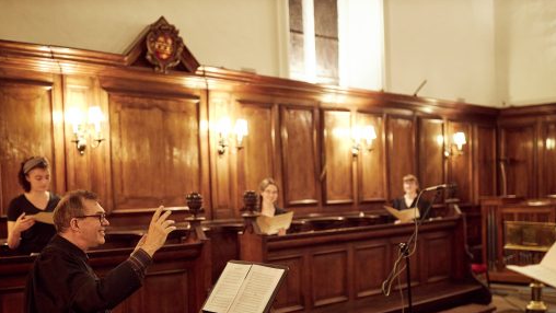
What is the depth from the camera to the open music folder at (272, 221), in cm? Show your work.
Edges: (256, 223), (292, 219)
Actual size across the view ≈ 34.0 cm
Apparent size = √((292 − 256)² + (223 − 219)²) = 36 px
Focal length ≈ 630 px
Distance from the camera = focal length × actual size / apparent size = 630 × 34.0 / 36 = 595.0 cm
